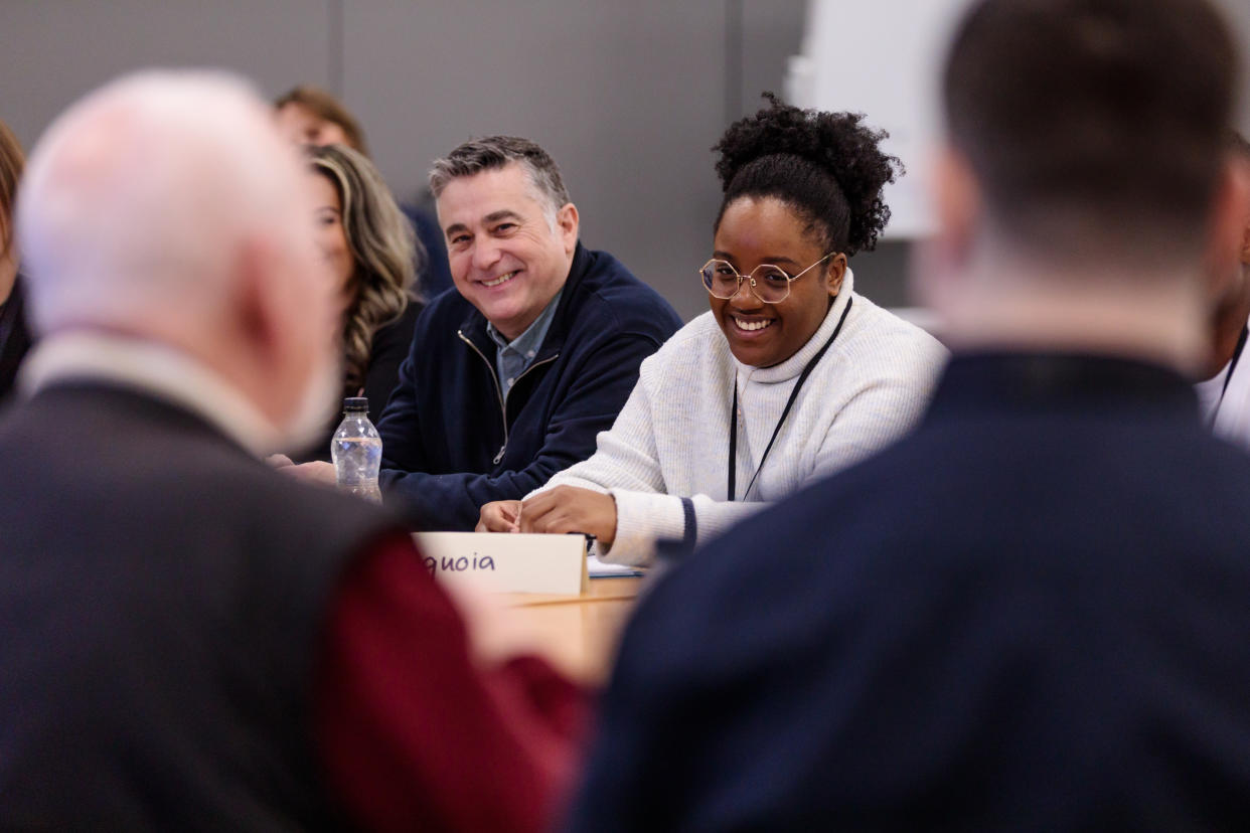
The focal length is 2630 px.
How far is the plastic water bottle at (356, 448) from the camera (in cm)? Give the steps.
Opposite edges: (358, 396), (355, 494)
True size ≈ 21.7 cm
Size in the image = sqrt((358 - 355)^2 + (494 - 396)^2) = 98 px
Distance from the camera = focal length * true size / size in the image = 2630 * 21.7 / 98 = 582.4 cm
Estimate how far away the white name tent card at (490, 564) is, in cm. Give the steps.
Opposite edges: (426, 562), (587, 566)
True size ≈ 25.2 cm
Size in the image = sqrt((587 - 426)^2 + (566 - 562)^2) = 161 px
Distance from the camera = focal length * true size / size in the image = 2630 * 25.2 / 161 = 411.7 cm
